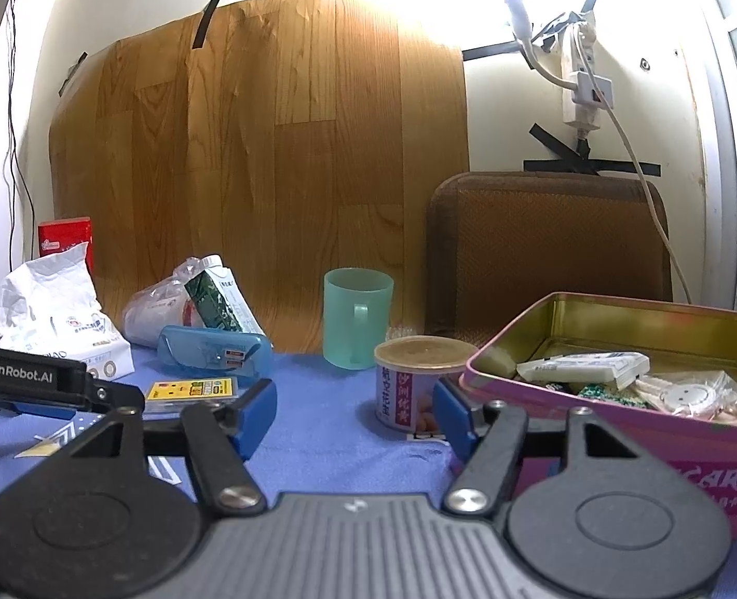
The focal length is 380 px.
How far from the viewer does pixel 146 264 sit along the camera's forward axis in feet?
1.896

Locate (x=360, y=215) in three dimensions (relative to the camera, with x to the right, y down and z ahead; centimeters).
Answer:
(-1.0, -11.4, 51.5)

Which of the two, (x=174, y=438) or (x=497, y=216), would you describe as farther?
(x=497, y=216)

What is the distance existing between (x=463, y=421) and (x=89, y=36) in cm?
93.8

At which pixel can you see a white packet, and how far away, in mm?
(582, 367), 283 mm

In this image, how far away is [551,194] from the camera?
448 mm

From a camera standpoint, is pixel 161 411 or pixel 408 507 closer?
pixel 408 507

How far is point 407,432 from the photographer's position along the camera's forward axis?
27.8 centimetres

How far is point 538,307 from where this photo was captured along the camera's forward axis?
375 mm

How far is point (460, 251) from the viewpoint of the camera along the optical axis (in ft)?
1.554

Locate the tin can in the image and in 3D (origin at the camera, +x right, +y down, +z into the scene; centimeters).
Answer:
(414, 380), at (3.3, 5.8, 27.3)

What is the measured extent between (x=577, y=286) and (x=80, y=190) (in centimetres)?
83.4

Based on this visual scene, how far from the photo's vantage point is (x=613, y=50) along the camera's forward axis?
417 mm

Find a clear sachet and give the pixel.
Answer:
(683, 392)

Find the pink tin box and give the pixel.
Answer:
(624,424)

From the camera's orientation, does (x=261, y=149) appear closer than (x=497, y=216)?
No

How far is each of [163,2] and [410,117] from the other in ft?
1.735

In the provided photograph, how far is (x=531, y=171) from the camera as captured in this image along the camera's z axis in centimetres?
47.1

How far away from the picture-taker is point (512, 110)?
18.16 inches

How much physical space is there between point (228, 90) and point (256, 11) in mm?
145

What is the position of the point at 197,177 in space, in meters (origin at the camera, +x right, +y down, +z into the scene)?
(-0.261, -0.187, 0.534)
